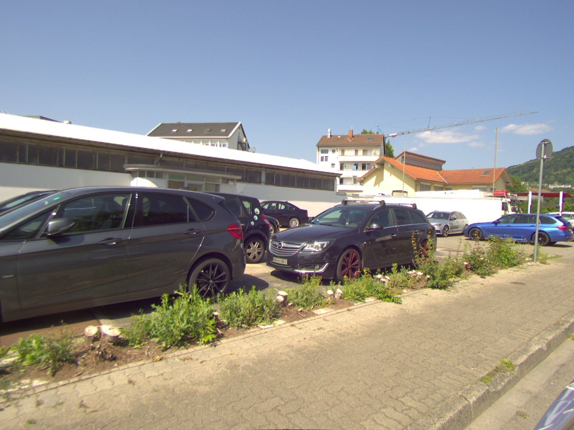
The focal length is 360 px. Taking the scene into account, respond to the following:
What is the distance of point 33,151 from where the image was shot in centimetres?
1456

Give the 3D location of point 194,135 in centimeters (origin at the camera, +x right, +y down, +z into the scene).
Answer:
(-2009, -1660, 7755)

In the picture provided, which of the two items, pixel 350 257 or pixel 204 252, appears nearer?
pixel 204 252

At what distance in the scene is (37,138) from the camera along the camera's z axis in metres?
14.6

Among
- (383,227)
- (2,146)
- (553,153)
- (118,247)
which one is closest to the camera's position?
(118,247)

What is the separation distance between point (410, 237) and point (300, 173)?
16.4 metres

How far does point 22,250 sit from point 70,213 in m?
0.65

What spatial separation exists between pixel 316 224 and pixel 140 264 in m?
3.90

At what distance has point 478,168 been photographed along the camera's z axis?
166ft

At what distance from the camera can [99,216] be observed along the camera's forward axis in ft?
17.5

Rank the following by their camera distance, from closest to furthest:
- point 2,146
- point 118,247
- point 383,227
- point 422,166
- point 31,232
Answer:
point 31,232
point 118,247
point 383,227
point 2,146
point 422,166

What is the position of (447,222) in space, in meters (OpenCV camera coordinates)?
(9.09, 0.41, 19.97)

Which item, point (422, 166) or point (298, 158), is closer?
point (298, 158)

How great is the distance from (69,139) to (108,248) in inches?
522

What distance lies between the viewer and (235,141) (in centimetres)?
7974

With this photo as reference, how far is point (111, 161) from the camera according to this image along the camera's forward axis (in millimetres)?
16389

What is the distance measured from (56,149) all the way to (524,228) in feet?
68.8

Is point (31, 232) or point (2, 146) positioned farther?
point (2, 146)

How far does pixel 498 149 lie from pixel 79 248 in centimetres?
2395

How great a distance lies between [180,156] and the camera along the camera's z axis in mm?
18524

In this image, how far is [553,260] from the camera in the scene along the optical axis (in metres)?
9.85

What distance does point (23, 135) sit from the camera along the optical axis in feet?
47.1

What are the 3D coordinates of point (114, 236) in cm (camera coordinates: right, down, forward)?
(-202, 24, 419)
